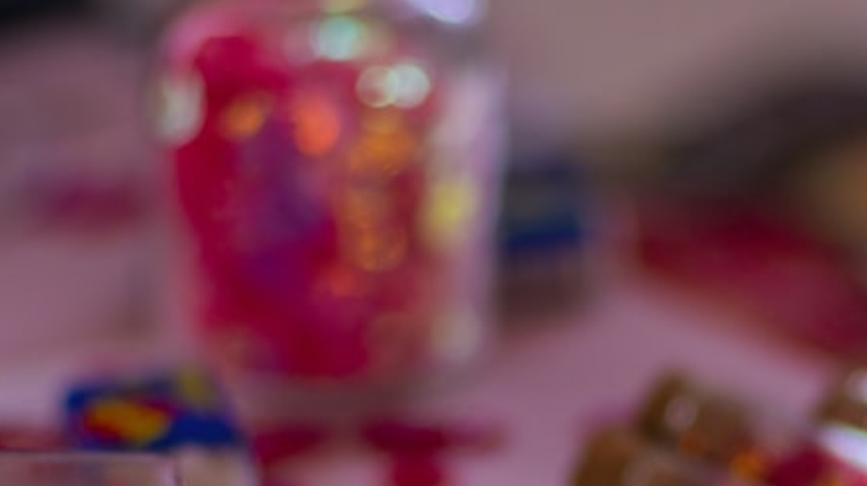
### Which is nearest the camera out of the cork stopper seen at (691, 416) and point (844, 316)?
The cork stopper seen at (691, 416)

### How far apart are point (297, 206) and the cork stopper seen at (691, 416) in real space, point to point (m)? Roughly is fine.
Approx. 0.07 m

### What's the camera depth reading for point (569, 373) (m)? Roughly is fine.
Approx. 0.47 m

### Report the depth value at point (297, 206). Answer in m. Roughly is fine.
Approx. 0.42 m

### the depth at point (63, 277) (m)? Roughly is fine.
Approx. 0.50 m

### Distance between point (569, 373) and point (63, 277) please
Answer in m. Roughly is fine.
Approx. 0.09 m

